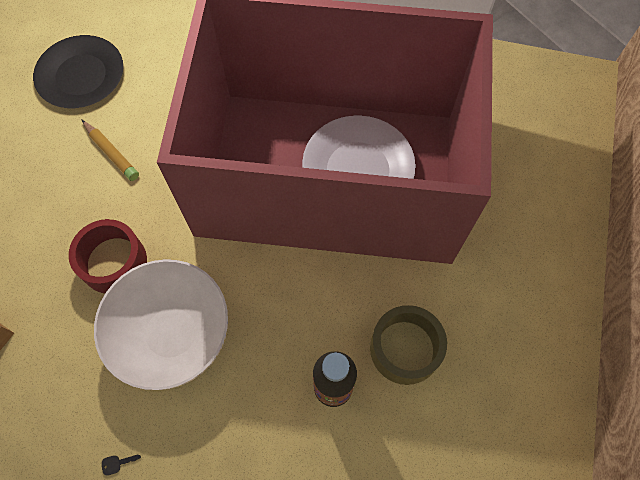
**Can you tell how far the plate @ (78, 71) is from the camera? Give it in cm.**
About 101.2 cm.

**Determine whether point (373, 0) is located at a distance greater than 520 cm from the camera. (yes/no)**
no

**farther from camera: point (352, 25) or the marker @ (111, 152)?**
The farther one is the marker @ (111, 152).

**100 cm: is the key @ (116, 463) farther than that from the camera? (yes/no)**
no

